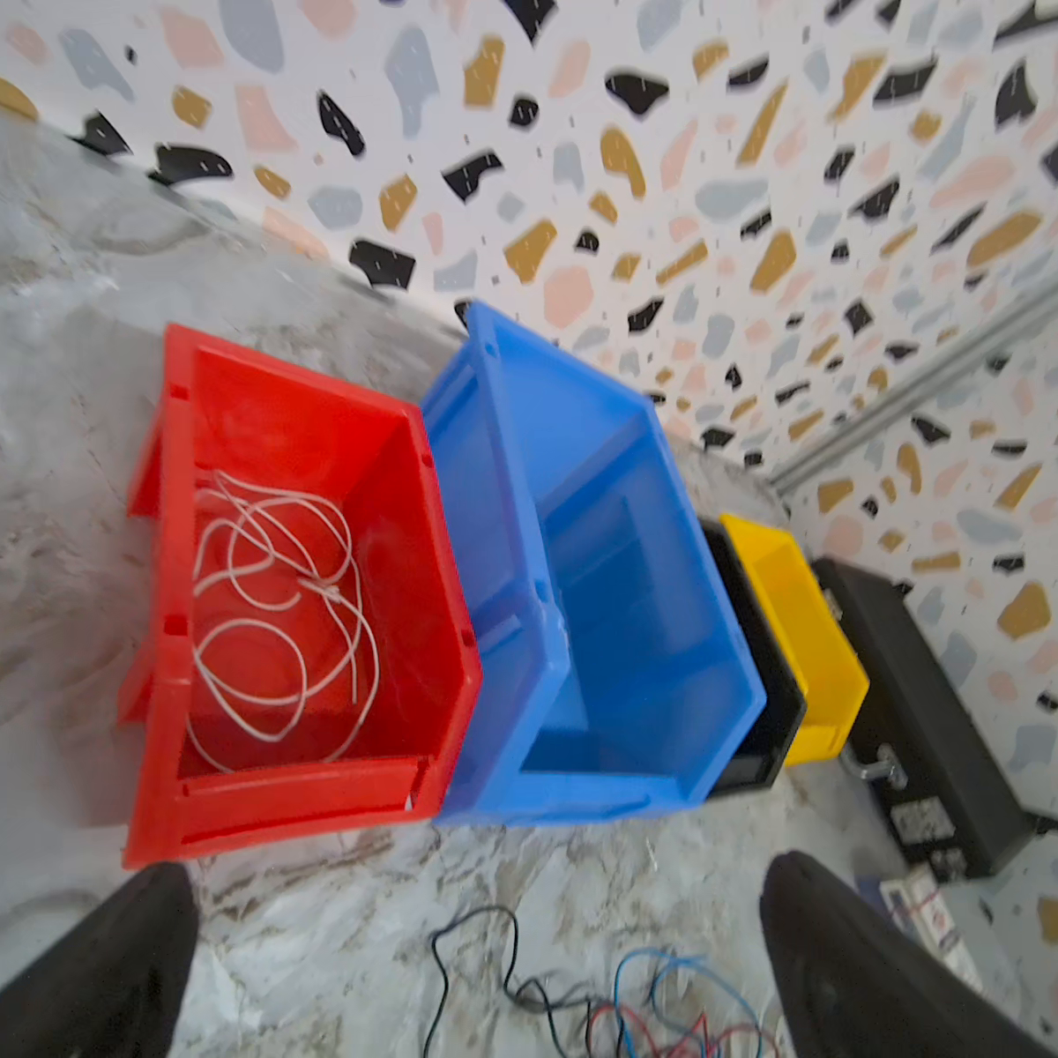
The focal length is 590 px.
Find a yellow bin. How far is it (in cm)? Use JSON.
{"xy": [818, 651], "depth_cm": 50.2}
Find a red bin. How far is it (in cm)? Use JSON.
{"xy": [260, 420], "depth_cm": 27.6}
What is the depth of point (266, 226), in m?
0.44
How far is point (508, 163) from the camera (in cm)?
44.2
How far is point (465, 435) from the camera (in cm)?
30.4
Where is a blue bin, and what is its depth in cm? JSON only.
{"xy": [619, 707], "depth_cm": 36.5}
